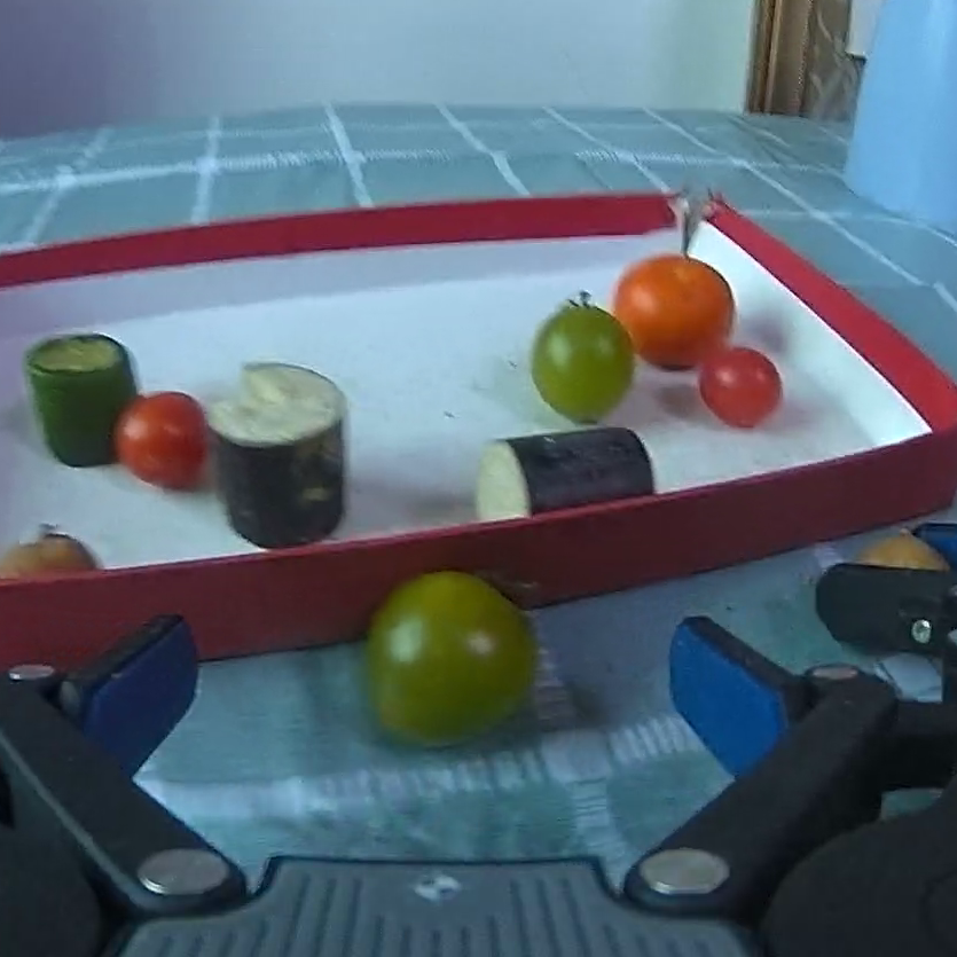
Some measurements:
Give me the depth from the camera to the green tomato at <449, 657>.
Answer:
15.5 cm
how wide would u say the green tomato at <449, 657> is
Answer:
3.3 cm
